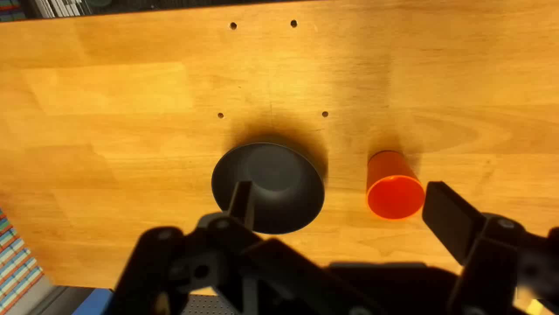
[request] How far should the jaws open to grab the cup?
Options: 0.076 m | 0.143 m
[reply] 0.076 m
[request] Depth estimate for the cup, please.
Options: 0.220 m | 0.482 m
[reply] 0.482 m
